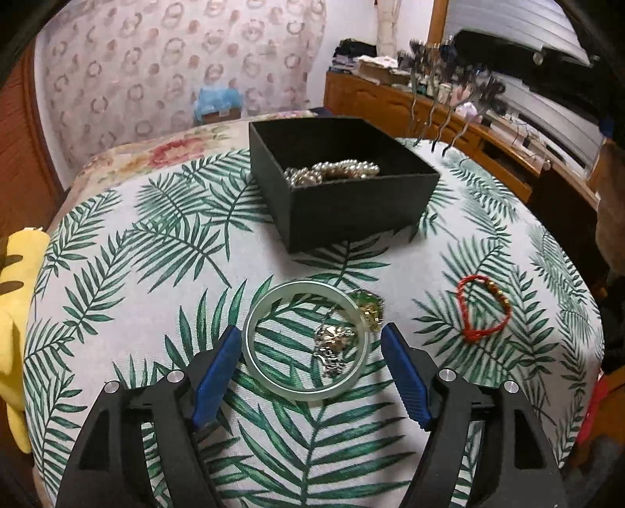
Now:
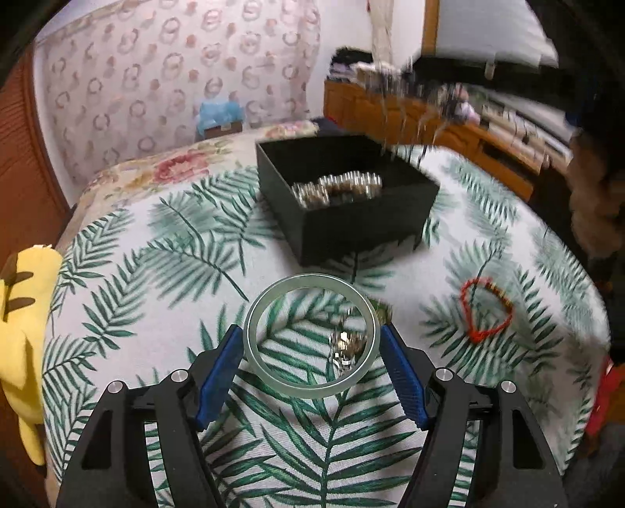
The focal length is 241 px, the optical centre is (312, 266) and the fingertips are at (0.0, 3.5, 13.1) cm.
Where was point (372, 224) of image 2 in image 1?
[366, 211]
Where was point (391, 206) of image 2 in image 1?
[388, 194]
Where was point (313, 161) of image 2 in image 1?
[307, 143]
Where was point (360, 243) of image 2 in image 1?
[353, 231]
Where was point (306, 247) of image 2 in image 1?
[294, 231]
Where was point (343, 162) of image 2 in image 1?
[339, 147]
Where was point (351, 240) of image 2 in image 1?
[344, 227]
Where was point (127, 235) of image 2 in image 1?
[113, 216]
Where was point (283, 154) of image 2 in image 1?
[276, 134]
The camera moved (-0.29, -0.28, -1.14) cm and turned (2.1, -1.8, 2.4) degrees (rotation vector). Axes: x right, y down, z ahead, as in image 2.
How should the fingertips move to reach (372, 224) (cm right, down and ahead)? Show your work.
Same point in image 1: (366, 211)
Lens distortion: small
Without the rotation = (366, 211) rotated by (-2.1, 1.8, -2.4) degrees = (371, 217)
Shift in y = 217 - 224 = -7 px, too small to triangulate
Depth by eye: about 17.5 cm
Right of the camera: about 4.5 cm
Down from the camera: about -3.2 cm
Offset = (right, down, depth) - fingertips = (4.5, -3.2, 17.5) - (0.0, 3.5, 13.1) = (4.5, -6.7, 4.4) cm
Would closing now pinch that exact spot? no
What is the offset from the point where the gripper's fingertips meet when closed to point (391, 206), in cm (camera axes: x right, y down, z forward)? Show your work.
Same point in image 1: (388, 194)
Lens distortion: small
Without the rotation = (388, 194) rotated by (-2.1, 1.8, -2.4) degrees = (393, 200)
Shift in y = 200 - 206 = -6 px, too small to triangulate
Depth by eye: about 16.9 cm
Right of the camera: about 5.9 cm
Down from the camera: about -4.5 cm
Offset = (right, down, depth) - fingertips = (5.9, -4.5, 16.9) - (0.0, 3.5, 13.1) = (5.9, -8.0, 3.8) cm
Would closing now pinch that exact spot? no
